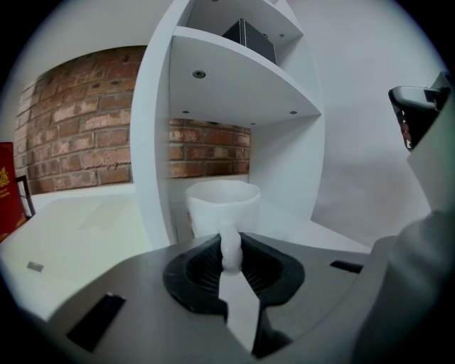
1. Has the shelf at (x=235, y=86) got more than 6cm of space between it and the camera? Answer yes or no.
yes
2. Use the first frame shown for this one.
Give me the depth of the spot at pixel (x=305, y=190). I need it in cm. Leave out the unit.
21.7
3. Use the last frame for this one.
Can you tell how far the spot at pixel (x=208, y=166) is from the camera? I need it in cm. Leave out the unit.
39.8
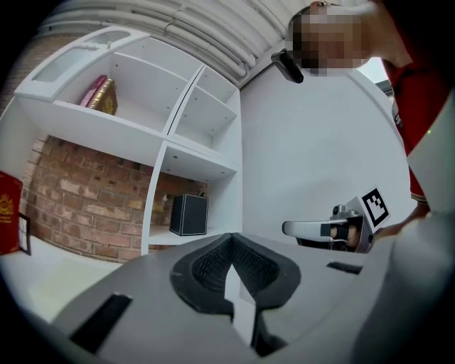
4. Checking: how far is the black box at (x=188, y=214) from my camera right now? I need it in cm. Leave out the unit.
28.4
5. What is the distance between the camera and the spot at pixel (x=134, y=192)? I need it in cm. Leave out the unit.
40.1
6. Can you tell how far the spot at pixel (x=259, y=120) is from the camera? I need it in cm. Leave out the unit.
88.1
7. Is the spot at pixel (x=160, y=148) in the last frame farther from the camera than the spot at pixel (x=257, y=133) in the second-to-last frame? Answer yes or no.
no
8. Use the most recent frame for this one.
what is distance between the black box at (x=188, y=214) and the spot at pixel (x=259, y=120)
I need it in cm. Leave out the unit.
96.9
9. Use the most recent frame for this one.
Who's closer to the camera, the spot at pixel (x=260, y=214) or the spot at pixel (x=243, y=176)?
spot at pixel (x=260, y=214)
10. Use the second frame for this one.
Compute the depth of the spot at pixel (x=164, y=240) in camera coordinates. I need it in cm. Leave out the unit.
21.0
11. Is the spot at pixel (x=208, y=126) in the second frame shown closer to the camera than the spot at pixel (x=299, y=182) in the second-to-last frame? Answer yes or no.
no
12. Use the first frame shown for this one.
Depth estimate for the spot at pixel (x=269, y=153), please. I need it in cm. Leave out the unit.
29.5
